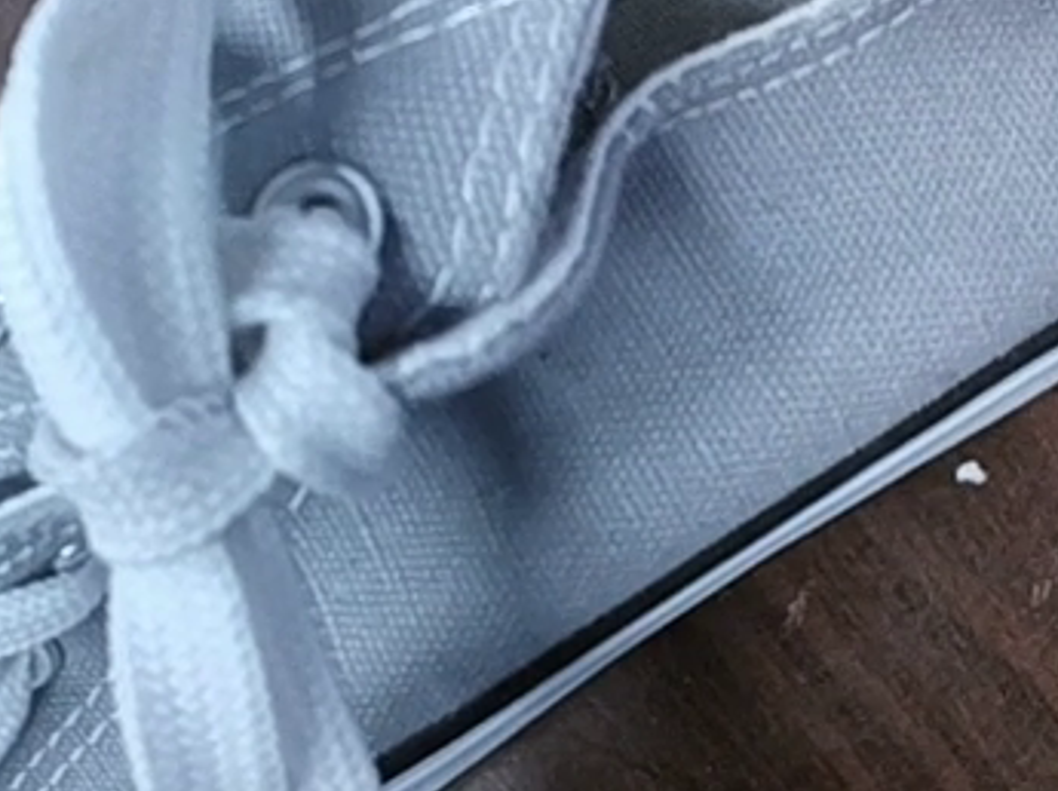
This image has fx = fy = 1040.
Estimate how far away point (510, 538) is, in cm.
8.8
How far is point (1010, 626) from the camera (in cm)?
9.9
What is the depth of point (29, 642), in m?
0.093
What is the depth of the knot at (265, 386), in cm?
6.6
